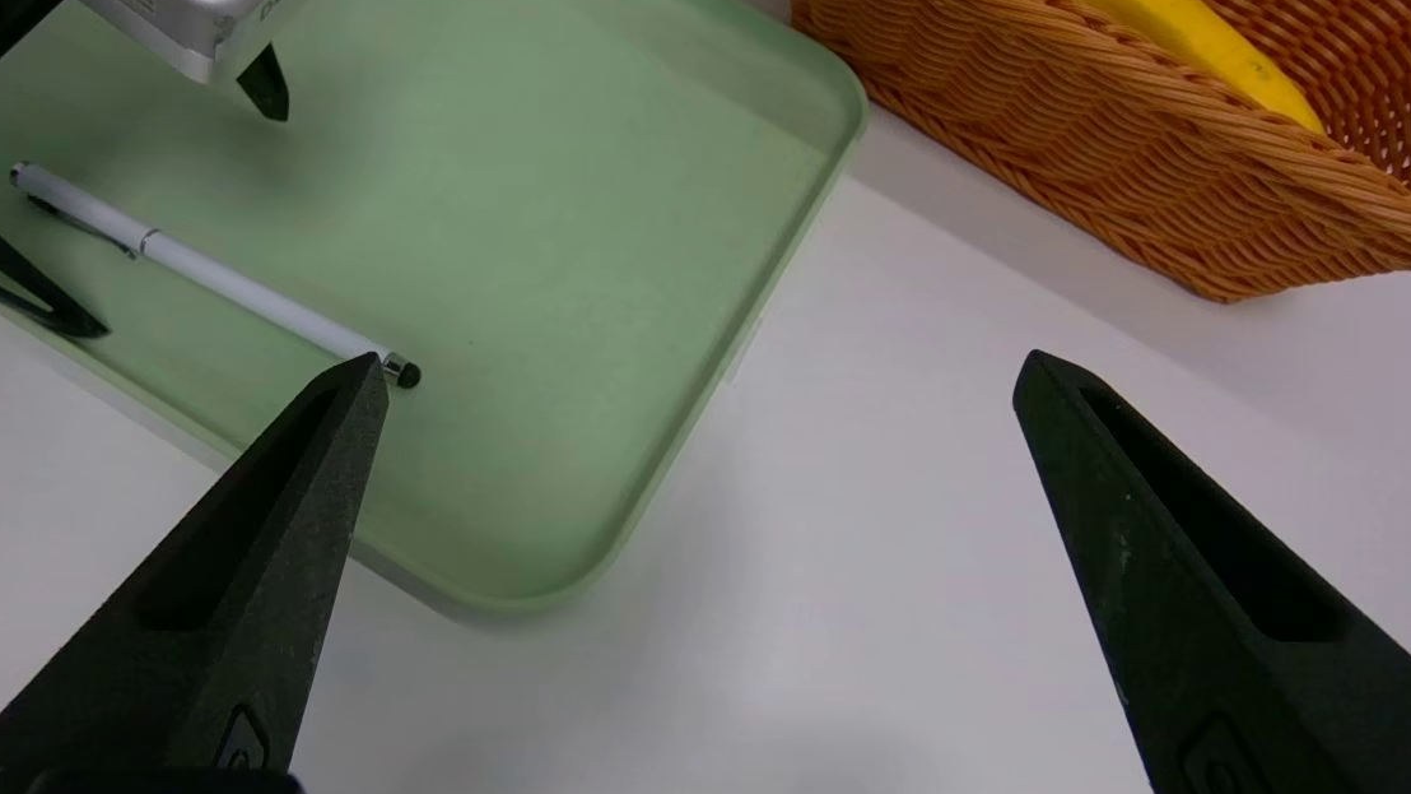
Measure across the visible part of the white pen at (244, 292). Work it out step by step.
Actual span ≈ 13.8 cm
Opposite edges: (12, 171), (417, 383)
Apparent span = √((417 - 12)² + (383 - 171)²) = 457 px
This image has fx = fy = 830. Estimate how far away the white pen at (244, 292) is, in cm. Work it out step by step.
Depth = focal length × actual span / apparent span = 830 × 13.8 / 457 = 25.1 cm
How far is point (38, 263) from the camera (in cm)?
24.6
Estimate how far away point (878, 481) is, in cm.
27.1
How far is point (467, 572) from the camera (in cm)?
23.1
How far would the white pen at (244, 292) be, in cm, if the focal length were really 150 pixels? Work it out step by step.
Depth = focal length × actual span / apparent span = 150 × 13.8 / 457 = 4.5 cm
